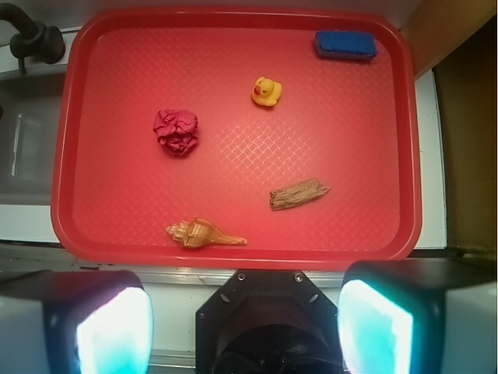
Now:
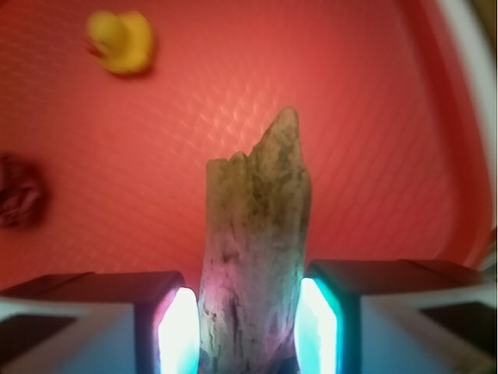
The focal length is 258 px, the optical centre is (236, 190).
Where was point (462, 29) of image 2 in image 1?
[426, 130]
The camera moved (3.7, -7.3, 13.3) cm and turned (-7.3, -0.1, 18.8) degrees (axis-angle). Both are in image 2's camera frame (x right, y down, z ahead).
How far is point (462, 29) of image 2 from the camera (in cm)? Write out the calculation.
In image 1: (426, 130)
Lens distortion: too large to triangulate
Estimated depth ≈ 15.1 cm
